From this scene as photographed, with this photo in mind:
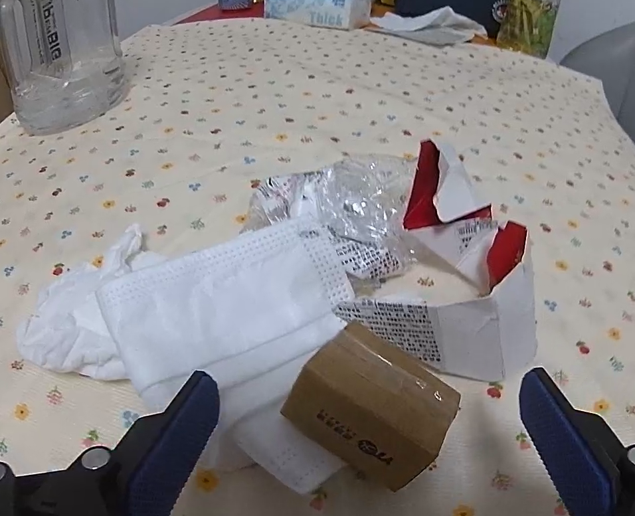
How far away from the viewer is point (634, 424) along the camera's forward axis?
5.10 inches

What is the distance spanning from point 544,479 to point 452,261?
107mm

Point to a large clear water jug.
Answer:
[58, 10]

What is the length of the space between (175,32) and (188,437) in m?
0.597

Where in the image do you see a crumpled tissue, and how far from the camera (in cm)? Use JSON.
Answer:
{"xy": [60, 316], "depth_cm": 15.1}

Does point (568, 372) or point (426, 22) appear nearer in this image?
point (568, 372)

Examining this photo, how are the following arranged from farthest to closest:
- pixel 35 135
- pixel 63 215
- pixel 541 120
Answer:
pixel 541 120 → pixel 35 135 → pixel 63 215

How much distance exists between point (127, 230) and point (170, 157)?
0.286ft

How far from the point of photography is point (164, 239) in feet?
0.676

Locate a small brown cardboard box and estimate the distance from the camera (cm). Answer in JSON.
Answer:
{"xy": [370, 413], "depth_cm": 10.6}

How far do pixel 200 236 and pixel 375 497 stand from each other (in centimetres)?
15.0

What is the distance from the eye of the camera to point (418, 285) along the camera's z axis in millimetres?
187

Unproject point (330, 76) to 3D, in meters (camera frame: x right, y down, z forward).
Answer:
(0.009, -0.177, 0.371)

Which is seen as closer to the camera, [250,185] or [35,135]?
[250,185]

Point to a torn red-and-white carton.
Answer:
(473, 289)

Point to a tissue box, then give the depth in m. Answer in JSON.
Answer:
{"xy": [317, 4], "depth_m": 0.486}

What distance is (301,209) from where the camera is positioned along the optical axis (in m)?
0.190

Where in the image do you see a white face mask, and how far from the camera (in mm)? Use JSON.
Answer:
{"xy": [226, 303], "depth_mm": 150}

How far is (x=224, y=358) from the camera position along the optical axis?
0.137 metres

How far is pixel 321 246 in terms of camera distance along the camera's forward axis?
16.9 cm

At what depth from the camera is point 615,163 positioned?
0.977 ft

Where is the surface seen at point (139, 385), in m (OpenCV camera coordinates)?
(-0.061, 0.042, 0.124)

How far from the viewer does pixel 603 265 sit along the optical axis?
7.89 inches
